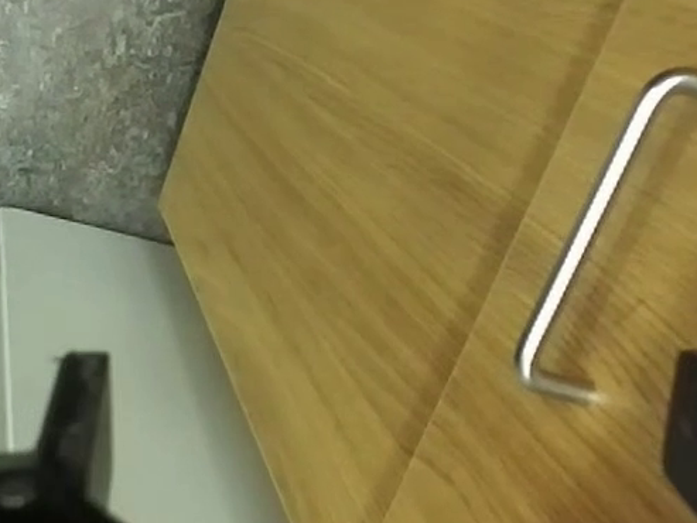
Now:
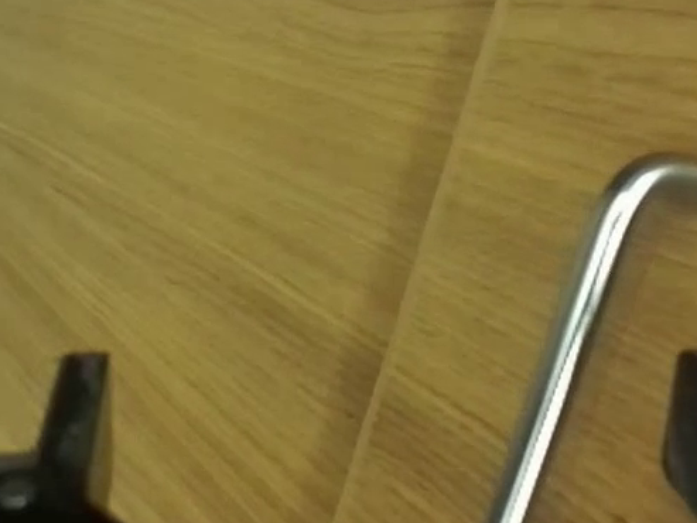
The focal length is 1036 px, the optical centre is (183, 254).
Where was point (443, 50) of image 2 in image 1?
[597, 2]
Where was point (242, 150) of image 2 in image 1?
[454, 69]
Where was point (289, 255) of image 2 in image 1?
[475, 145]
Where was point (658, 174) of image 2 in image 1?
[679, 79]
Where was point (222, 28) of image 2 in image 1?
out of view
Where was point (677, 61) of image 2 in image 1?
out of view
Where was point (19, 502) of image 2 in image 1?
on the gripper
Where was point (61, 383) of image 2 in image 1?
on the gripper
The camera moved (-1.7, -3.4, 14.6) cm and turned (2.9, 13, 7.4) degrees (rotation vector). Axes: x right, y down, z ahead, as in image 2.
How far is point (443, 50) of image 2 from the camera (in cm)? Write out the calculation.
Match in image 1: (597, 2)
Lens distortion: small
With the camera's turn undone = (597, 2) rotated by (-2.9, -13, -7.4) degrees = (311, 37)
Disparity in x = 311 - 443 = -132 px
Pixels from centre = 311 - 183 = 128 px
Depth = (focal length * move right - pixels from centre * move ahead) / disparity = (1036 * (-1.7) - 128 * 14.6) / (-132) = (-1761.2 - 1868.8) / (-132) = -3630 / (-132) = 27.5 cm
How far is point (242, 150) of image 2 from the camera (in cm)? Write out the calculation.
Match in image 1: (454, 69)
Lens distortion: small
With the camera's turn undone = (454, 69) rotated by (-2.9, -13, -7.4) degrees = (191, 110)
Disparity in x = 191 - 242 = -51 px
Pixels from centre = 191 - 183 = 8 px
Depth = (focal length * move right - pixels from centre * move ahead) / disparity = (1036 * (-1.7) - 8 * 14.6) / (-51) = (-1761.2 - 116.8) / (-51) = -1878 / (-51) = 36.8 cm
